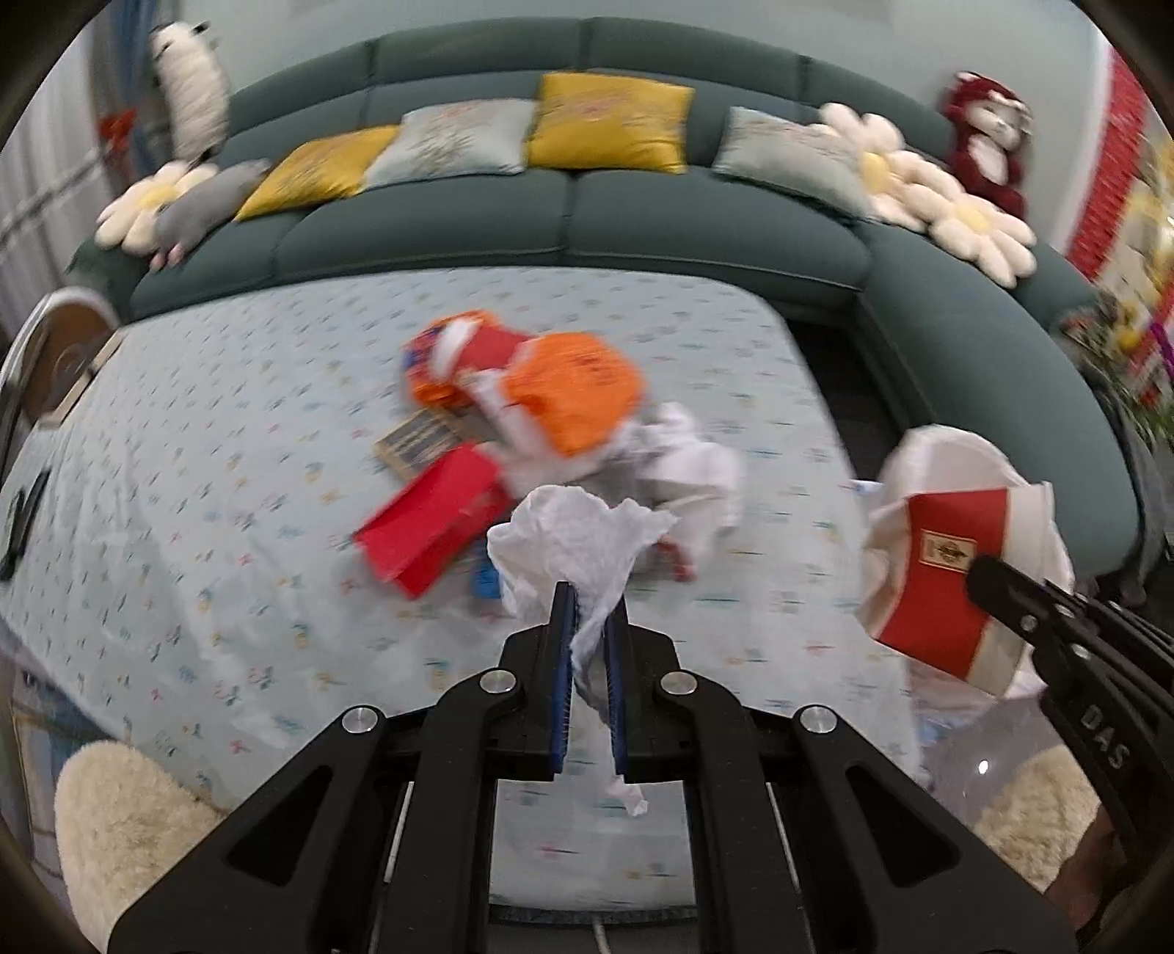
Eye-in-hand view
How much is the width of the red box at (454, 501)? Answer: about 49 mm
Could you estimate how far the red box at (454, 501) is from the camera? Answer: about 233 mm
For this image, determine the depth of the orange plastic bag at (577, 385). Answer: about 263 mm
